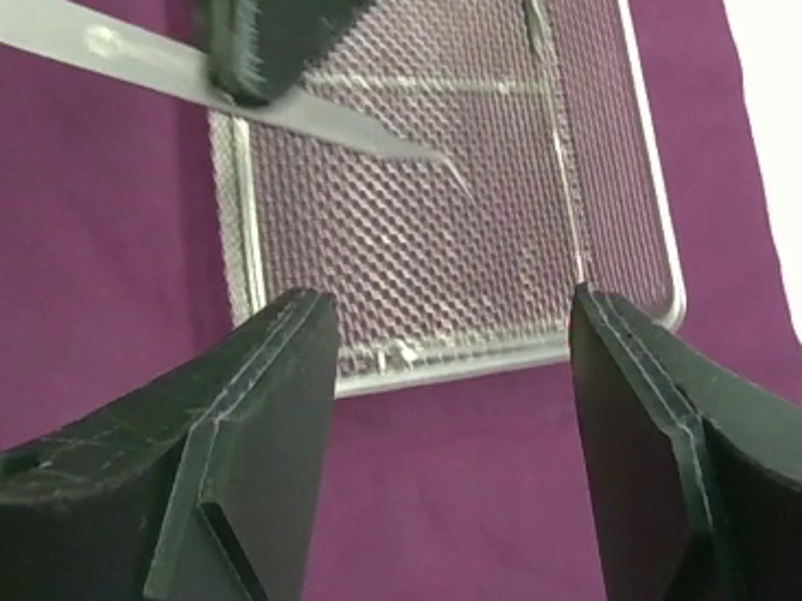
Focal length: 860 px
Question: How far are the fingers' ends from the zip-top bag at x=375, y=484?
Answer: can't see any zip-top bag

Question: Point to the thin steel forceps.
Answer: x=132, y=62

